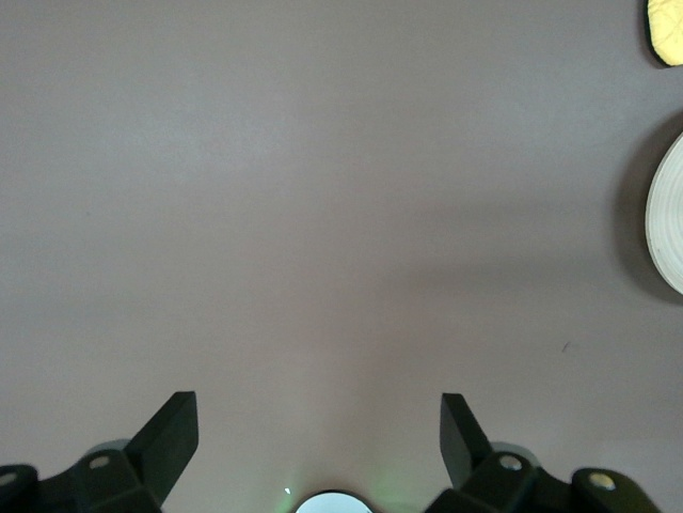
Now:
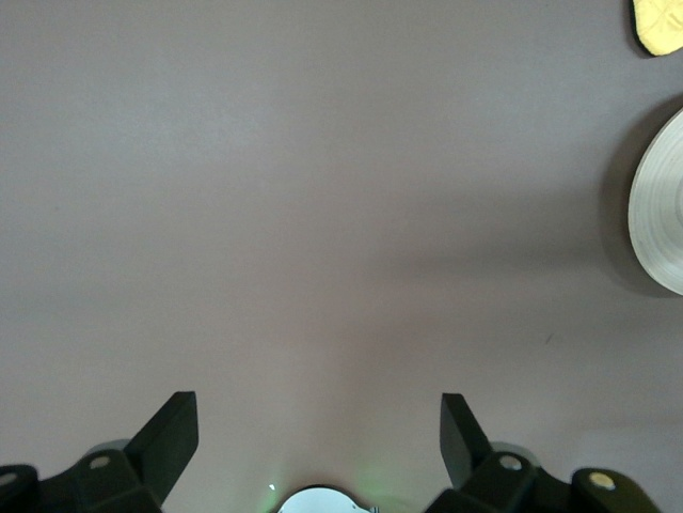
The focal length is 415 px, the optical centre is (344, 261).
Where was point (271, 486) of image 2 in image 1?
[287, 490]
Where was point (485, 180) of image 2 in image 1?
[500, 188]
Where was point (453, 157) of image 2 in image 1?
[469, 166]
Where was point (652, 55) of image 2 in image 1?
[668, 65]
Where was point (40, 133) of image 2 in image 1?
[74, 142]
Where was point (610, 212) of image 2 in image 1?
[627, 220]
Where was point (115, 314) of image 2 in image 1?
[139, 316]
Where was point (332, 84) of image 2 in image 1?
[351, 95]
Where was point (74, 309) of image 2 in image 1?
[100, 310]
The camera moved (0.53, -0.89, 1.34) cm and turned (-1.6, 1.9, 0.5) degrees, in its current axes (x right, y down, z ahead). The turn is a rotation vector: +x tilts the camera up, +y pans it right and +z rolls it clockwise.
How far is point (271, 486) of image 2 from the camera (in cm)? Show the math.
In image 1: (287, 490)
Lens distortion: small
With the camera's turn undone = (287, 490) rotated by (1.6, -1.9, -0.5) degrees = (276, 477)
Parallax in y = 477 - 486 = -9 px, too small to triangulate
Depth by eye ≈ 70.5 cm
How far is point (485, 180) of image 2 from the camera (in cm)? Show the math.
In image 1: (500, 188)
Lens distortion: small
With the camera's turn undone = (500, 188) rotated by (1.6, -1.9, -0.5) degrees = (485, 176)
Parallax in y = 176 - 180 = -4 px, too small to triangulate
Depth by eye ≈ 58.3 cm
